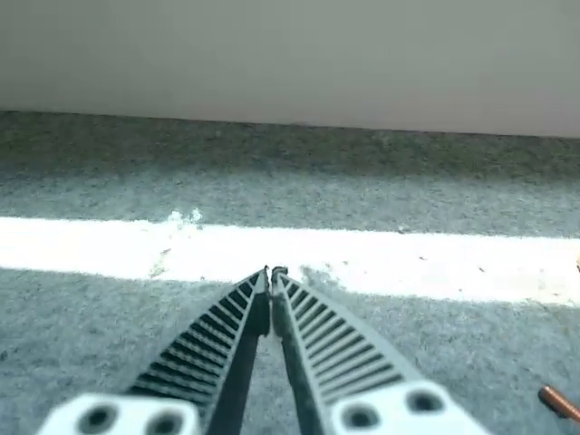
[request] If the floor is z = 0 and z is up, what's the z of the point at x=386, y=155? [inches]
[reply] around 0.0in
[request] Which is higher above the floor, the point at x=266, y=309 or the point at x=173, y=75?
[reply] the point at x=266, y=309
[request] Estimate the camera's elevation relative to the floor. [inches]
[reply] around 8.3in
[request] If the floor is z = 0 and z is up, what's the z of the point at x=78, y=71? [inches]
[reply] around 1.8in
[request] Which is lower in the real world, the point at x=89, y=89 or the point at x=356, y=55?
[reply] the point at x=89, y=89
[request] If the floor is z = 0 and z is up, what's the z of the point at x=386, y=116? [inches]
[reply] around 0.6in
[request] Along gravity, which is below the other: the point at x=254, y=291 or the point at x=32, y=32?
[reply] the point at x=32, y=32
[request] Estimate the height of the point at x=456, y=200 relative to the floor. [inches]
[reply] around 0.0in
